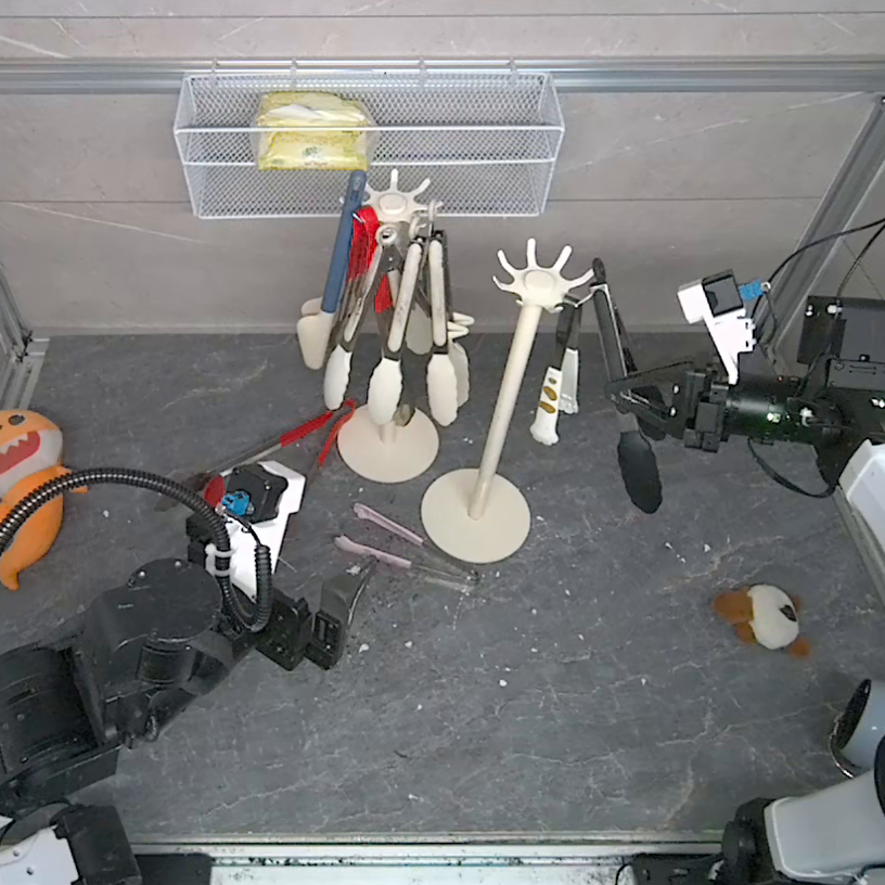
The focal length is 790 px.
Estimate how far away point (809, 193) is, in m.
1.084
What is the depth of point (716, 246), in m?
1.149
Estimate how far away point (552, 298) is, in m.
0.705
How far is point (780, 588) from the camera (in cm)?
93.3
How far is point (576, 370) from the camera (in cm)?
78.3
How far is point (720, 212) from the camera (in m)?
1.104
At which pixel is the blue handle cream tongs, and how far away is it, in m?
(316, 324), 0.914 m
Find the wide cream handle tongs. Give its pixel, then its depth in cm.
(440, 367), 87.6 cm
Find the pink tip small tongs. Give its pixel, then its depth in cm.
(438, 568), 98.1 cm
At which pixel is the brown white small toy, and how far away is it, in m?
(767, 617), 0.903 m
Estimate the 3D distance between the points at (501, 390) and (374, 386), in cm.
14.0
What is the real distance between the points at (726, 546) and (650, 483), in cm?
31.4
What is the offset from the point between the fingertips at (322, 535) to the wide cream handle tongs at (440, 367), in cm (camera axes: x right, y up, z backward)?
12.2, 14.6, -23.8
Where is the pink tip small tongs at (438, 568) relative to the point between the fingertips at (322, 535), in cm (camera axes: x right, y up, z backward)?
13.1, -10.0, -34.4
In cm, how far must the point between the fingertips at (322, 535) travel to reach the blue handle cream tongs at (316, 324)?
34.0
